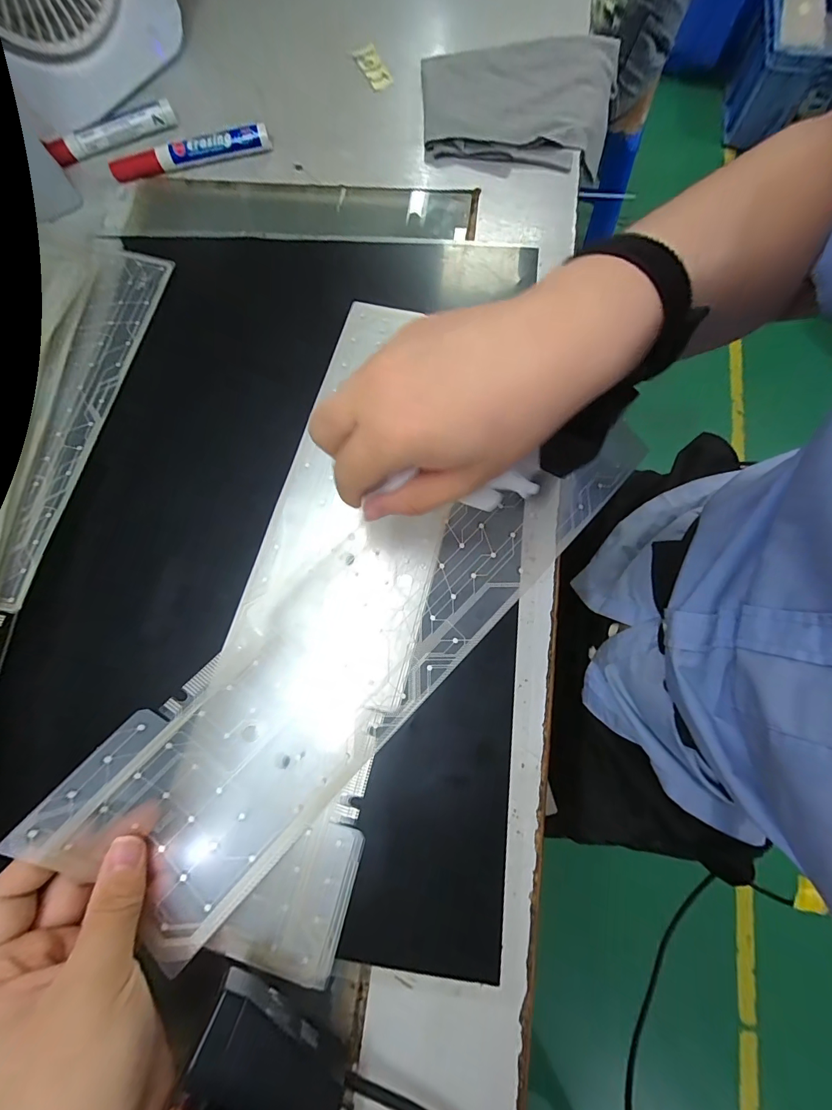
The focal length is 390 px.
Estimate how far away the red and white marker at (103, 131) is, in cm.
35.3
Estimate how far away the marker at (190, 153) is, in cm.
34.5
